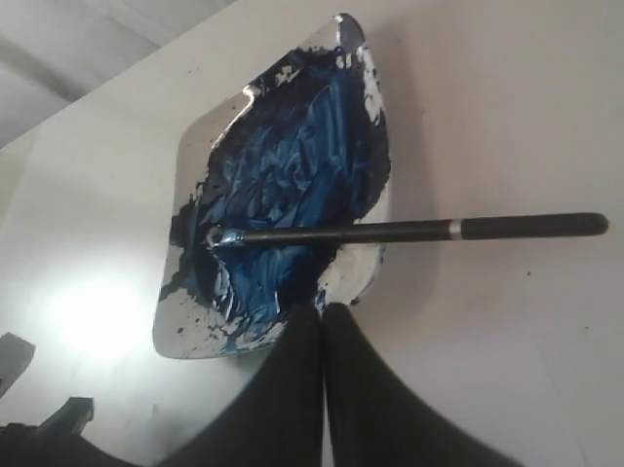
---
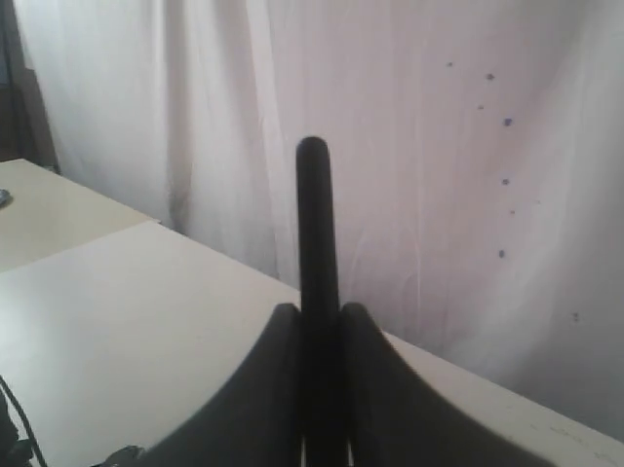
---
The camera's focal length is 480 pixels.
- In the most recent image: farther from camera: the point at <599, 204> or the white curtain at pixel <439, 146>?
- The white curtain at pixel <439, 146>
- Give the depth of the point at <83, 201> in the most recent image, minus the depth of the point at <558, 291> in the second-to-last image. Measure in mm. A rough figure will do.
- 1259 mm
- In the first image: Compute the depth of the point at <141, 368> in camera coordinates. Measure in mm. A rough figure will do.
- 429 mm
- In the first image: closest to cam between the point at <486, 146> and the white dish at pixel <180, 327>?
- The point at <486, 146>
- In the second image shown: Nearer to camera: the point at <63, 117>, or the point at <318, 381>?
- The point at <318, 381>
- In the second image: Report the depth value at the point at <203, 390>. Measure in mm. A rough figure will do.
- 671 mm
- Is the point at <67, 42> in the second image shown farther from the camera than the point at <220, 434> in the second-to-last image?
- Yes
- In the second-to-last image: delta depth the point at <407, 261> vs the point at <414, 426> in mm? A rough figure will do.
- 201 mm
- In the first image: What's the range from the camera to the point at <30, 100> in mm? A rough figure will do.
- 1323 mm
